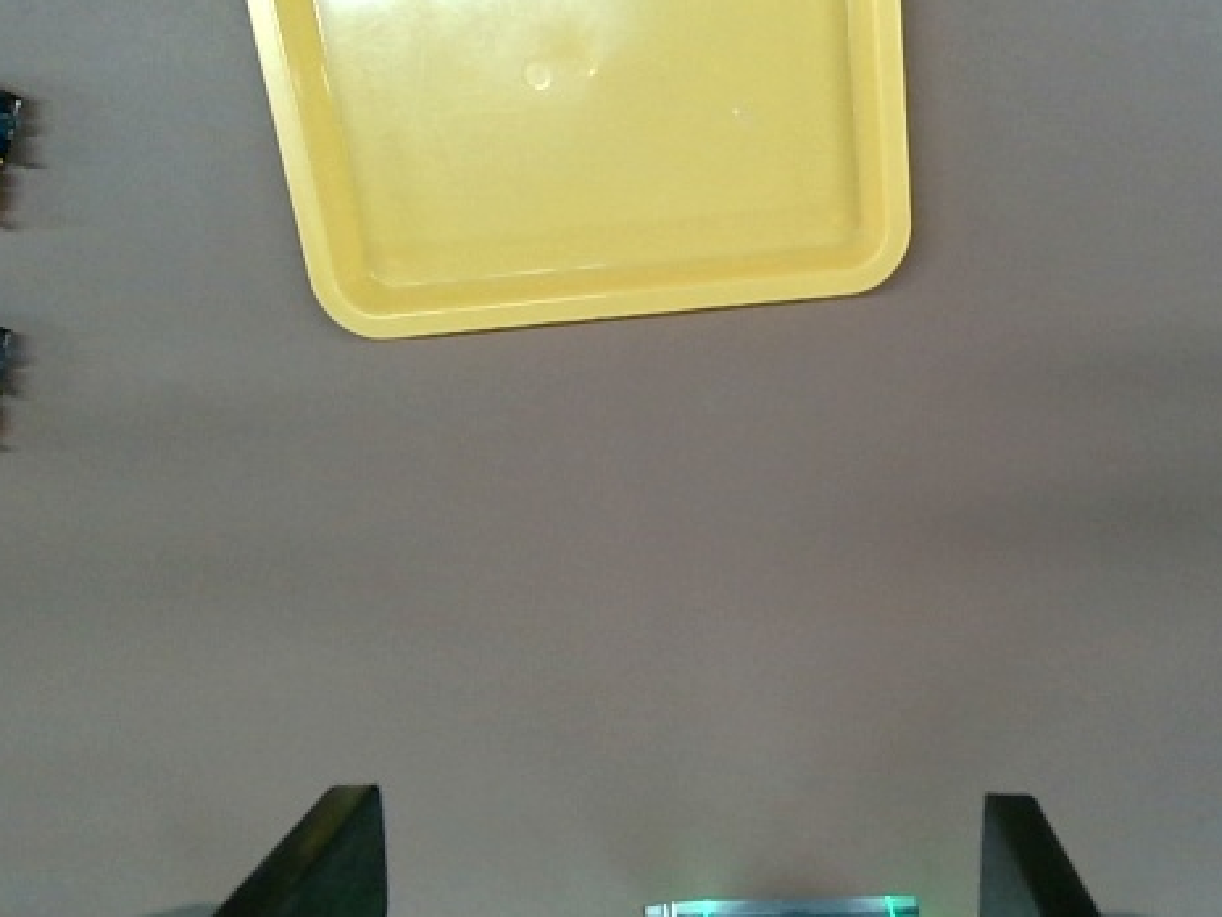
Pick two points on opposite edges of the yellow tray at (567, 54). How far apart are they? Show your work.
Actual span ≈ 33.8 cm
Opposite edges: (265, 75), (901, 46)
Span in the image = √((901 - 265)² + (75 - 46)²) = 637 px
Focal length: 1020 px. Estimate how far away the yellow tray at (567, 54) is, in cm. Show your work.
Distance = focal length · actual span / span in the image = 1020 · 33.8 / 637 = 54.1 cm
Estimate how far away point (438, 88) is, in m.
0.559
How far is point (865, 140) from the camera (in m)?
0.562
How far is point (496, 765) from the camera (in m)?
0.693
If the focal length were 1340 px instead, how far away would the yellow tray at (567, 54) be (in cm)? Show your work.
Distance = focal length · actual span / span in the image = 1340 · 33.8 / 637 = 71.1 cm
